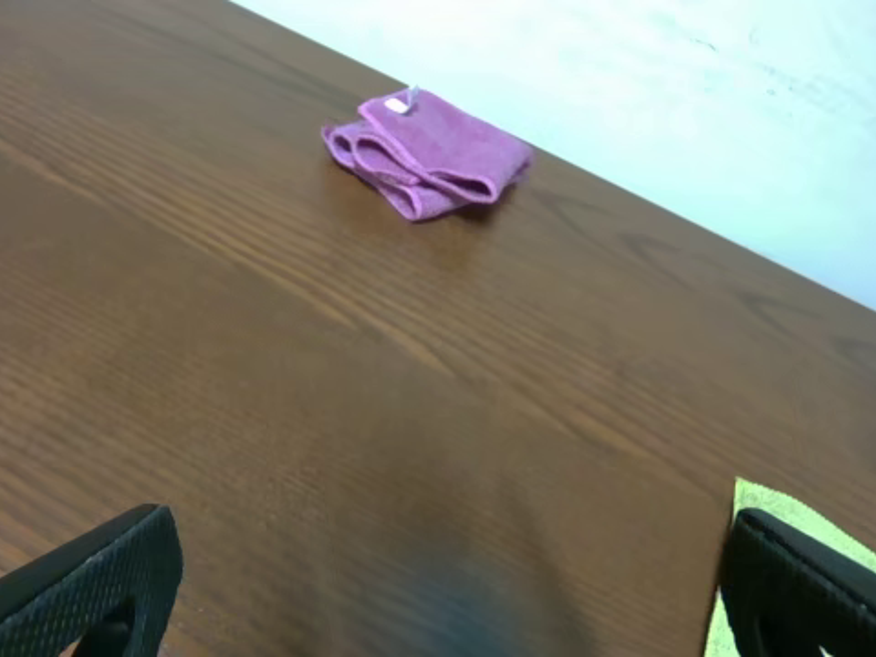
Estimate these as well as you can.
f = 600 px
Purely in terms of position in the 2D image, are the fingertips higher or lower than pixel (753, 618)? higher
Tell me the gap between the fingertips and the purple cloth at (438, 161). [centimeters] approx 36.7 cm
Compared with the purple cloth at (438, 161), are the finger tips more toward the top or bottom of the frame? bottom
